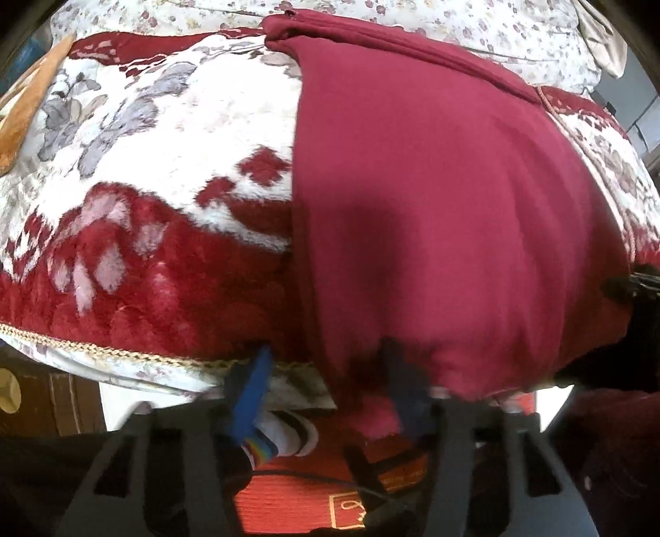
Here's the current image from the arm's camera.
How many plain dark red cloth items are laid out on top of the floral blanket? There is one plain dark red cloth item on the blanket.
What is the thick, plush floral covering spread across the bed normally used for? It is normally used to keep people warm and comfortable in bed.
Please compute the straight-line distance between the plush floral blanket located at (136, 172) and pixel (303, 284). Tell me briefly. It's about 0.118m.
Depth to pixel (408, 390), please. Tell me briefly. The depth is 0.080m.
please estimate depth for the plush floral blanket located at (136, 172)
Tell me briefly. The camera is 0.107m from the plush floral blanket located at (136, 172).
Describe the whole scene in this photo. A plain dark red cloth item lies over a plush red and white blanket with a floral pattern, and white floral fabric shows behind it. Dark gripper jaws reach in from the bottom of the view, and a red floor covering and part of a striped sock can be seen below.
